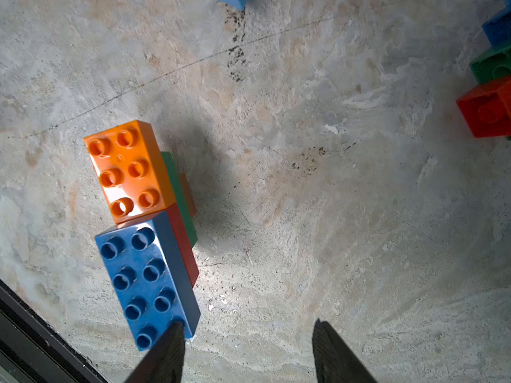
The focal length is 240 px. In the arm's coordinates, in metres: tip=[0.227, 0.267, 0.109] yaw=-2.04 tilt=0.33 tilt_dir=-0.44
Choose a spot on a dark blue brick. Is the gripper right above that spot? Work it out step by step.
Dark blue brick: pixel (138, 248)
Going straight down, the gripper lands at: (244, 247)
Offset right in the image ≈ -0.051 m
Offset up in the image ≈ 0.026 m
Image right, in the arm's axes = (cos(yaw), sin(yaw)) = (cos(-2.04), sin(-2.04)) = (-0.452, -0.892)
Image up, in the arm's axes = (-sin(yaw), cos(yaw)) = (0.892, -0.452)
Move = offset right · image right + offset up · image up = -0.051 · (-0.452, -0.892) + 0.026 · (0.892, -0.452) = (0.046, 0.034) m
Goal = tip + move = (0.227, 0.267) + (0.046, 0.034) = (0.273, 0.301) m
Length of the move = √(0.046² + 0.034²) = 0.057 m
Lined up (within 0.02 m)? 0.057 ≥ 0.02, so no
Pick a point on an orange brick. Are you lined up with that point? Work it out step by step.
Orange brick: pixel (124, 151)
Going straight down, the gripper lands at: (244, 247)
Offset right in the image ≈ -0.066 m
Offset up in the image ≈ 0.069 m
Image right, in the arm's axes = (cos(yaw), sin(yaw)) = (cos(-2.04), sin(-2.04)) = (-0.452, -0.892)
Image up, in the arm's axes = (-sin(yaw), cos(yaw)) = (0.892, -0.452)
Move = offset right · image right + offset up · image up = -0.066 · (-0.452, -0.892) + 0.069 · (0.892, -0.452) = (0.091, 0.028) m
Goal = tip + move = (0.227, 0.267) + (0.091, 0.028) = (0.318, 0.295) m
Length of the move = √(0.091² + 0.028²) = 0.095 m
Lined up (within 0.02 m)? 0.095 ≥ 0.02, so no
